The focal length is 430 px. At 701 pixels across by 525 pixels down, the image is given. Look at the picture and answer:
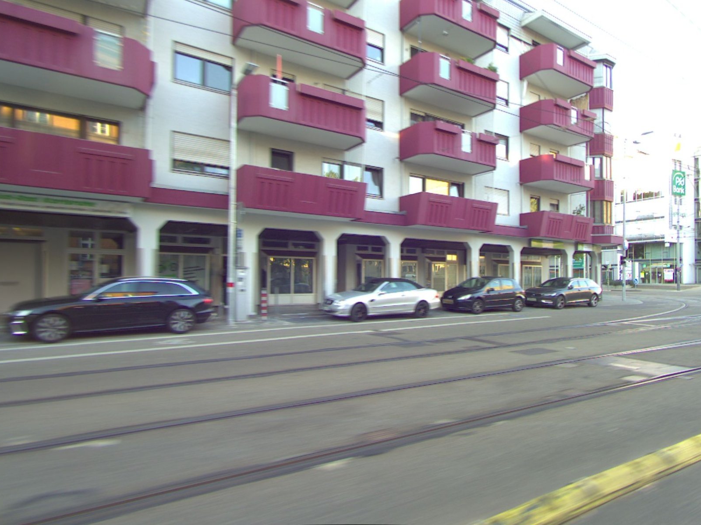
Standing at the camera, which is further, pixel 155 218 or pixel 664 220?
pixel 664 220

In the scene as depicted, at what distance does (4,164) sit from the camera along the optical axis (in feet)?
34.4

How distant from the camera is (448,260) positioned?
25.7 metres

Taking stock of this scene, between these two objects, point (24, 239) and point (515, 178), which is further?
point (515, 178)

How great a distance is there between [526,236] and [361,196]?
1186 centimetres

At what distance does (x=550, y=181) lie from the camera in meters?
22.9

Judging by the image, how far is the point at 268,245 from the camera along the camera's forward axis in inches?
771

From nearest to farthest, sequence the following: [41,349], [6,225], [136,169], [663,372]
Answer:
[663,372] < [41,349] < [136,169] < [6,225]

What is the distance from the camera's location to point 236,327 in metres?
12.5

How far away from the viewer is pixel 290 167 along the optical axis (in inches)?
629

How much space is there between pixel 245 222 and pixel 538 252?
2281 cm

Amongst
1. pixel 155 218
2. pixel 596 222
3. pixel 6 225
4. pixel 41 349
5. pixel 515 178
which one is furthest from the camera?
pixel 596 222

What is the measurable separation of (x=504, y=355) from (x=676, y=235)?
7816 cm

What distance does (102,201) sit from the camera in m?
12.6

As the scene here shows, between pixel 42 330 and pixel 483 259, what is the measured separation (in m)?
23.5

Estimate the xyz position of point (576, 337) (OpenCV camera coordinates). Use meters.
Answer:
(5.41, 1.72, 10.23)

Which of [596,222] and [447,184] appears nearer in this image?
[447,184]

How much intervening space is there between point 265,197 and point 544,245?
17113mm

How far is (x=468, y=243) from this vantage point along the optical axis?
21.0m

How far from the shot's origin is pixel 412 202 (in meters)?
17.8

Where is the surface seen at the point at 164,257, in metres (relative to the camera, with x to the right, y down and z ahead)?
(-7.29, -0.21, 17.04)

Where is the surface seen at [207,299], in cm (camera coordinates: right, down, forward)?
(-400, 98, 1212)

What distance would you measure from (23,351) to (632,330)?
14196 mm
